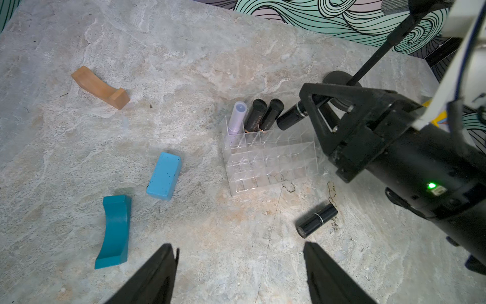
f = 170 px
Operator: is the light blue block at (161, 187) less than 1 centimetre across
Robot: no
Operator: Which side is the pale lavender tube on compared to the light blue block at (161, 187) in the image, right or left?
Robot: right
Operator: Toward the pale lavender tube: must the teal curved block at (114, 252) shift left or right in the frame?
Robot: right
